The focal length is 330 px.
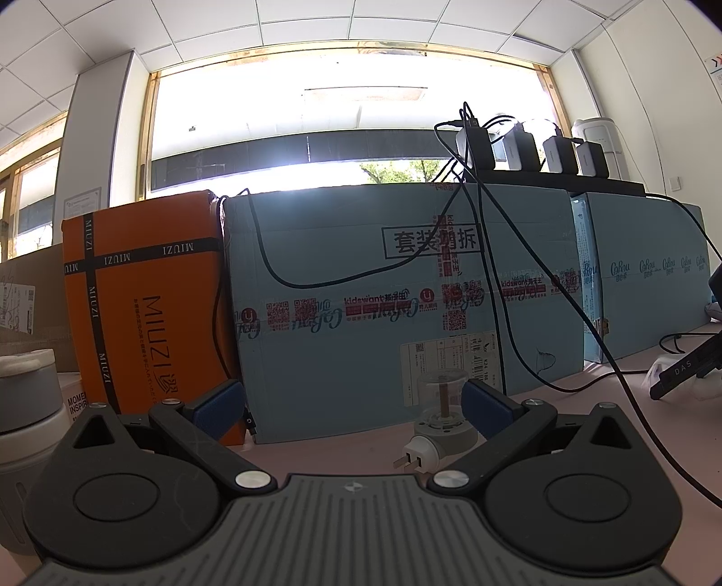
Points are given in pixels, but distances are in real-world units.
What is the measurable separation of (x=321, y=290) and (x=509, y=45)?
2.96 meters

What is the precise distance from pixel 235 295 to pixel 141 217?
14.8 cm

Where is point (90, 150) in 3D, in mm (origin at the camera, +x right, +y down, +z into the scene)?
(-1642, -958, 1494)

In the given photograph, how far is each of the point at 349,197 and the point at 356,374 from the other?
0.21 m

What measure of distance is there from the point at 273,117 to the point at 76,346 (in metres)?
3.48

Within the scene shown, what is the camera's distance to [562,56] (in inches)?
75.24

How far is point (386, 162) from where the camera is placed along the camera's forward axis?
357.4 centimetres

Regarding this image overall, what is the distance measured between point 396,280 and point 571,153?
0.40m

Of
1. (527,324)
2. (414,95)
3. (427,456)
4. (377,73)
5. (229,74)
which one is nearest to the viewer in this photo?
(427,456)

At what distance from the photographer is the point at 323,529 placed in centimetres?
4.4

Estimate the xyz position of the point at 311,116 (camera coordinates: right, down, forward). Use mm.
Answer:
(-418, -1983, 3210)

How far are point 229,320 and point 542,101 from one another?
339.8 centimetres

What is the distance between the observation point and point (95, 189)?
1520 mm

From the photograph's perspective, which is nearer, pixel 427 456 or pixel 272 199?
pixel 427 456

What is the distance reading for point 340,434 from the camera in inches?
15.08

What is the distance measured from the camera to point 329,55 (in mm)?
2178

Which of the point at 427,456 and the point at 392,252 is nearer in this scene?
the point at 427,456

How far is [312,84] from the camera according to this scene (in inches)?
103.46

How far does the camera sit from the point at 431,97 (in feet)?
9.71

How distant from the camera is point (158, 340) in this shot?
13.44 inches

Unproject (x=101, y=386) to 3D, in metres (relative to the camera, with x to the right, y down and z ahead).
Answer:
(-0.313, 0.106, 0.329)

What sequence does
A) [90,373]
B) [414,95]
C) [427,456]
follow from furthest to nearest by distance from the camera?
[414,95], [90,373], [427,456]

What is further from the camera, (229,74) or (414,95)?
(414,95)
